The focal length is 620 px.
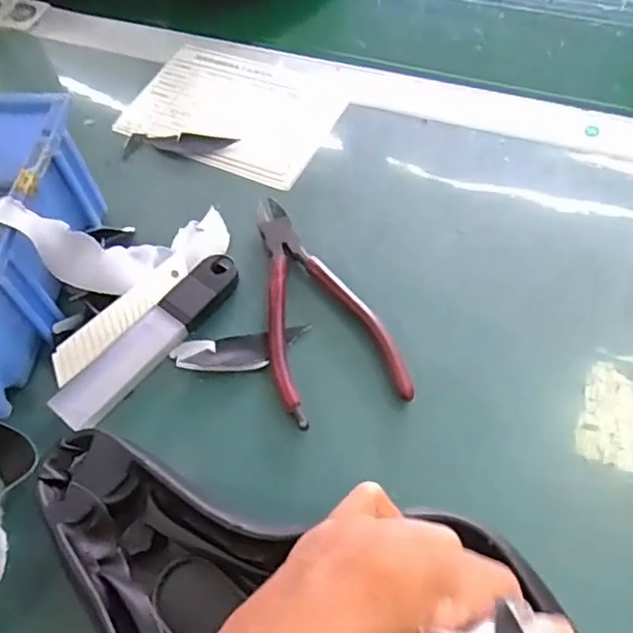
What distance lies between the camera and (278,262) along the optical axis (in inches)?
14.65

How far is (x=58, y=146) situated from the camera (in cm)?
35.1

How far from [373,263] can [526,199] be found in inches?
4.34

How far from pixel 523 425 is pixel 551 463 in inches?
0.89

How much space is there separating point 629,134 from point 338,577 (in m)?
0.383

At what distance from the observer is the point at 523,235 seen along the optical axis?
1.254 feet

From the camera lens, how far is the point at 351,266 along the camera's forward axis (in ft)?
1.222

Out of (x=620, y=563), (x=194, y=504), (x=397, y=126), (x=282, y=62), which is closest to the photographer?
(x=194, y=504)

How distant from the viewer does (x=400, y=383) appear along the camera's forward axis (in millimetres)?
326

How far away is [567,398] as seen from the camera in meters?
0.323

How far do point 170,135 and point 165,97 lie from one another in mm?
42

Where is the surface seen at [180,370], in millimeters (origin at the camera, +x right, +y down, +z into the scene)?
(-76, 30, 348)

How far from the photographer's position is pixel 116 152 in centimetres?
44.8

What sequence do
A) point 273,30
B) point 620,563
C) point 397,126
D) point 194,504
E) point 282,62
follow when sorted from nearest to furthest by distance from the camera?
1. point 194,504
2. point 620,563
3. point 397,126
4. point 282,62
5. point 273,30

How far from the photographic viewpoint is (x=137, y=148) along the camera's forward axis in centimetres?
45.0

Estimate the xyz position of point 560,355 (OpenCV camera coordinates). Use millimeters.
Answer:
(132, 21, 336)

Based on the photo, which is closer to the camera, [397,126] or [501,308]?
[501,308]

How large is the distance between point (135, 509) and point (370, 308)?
165 millimetres

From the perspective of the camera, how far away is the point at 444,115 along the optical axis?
0.445 metres

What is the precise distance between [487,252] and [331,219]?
0.099 m

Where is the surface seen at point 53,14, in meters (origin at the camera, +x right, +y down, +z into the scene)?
(-0.233, -0.267, 0.550)

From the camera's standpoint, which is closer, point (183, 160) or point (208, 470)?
point (208, 470)
